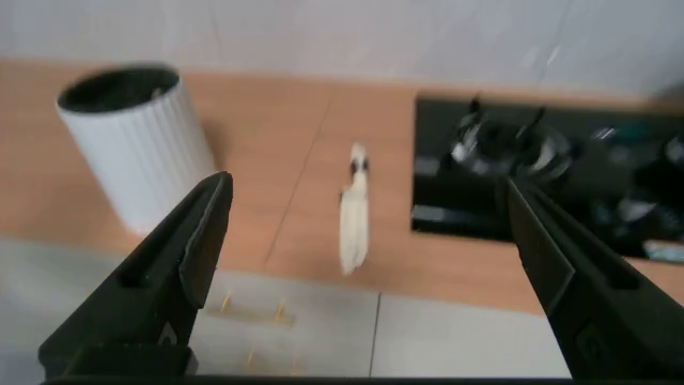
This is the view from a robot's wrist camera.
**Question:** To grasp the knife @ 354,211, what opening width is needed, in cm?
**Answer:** Around 4.5 centimeters

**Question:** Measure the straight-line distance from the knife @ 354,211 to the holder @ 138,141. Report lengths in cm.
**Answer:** Around 30.0 centimeters

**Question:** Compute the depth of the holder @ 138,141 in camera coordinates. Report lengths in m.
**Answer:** Around 0.417 meters

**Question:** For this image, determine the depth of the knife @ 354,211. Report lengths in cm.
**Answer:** Around 53.2 centimeters

